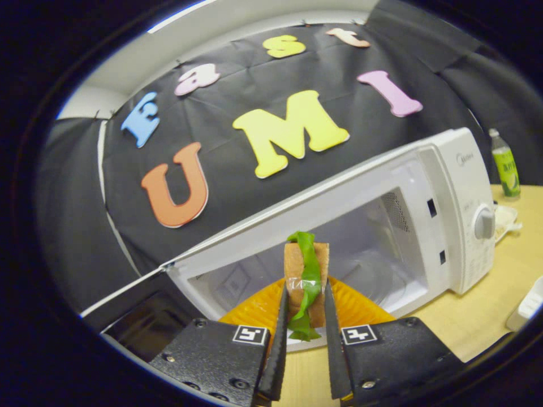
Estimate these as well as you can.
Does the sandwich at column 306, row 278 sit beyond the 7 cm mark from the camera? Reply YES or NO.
YES
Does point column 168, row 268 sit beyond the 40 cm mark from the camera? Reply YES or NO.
NO
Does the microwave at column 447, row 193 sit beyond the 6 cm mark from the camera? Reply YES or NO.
YES
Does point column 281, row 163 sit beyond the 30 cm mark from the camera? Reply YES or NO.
YES
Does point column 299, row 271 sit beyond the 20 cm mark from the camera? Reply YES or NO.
NO
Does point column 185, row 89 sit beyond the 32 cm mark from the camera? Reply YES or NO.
YES
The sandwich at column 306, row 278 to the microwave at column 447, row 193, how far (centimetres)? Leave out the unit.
16.8
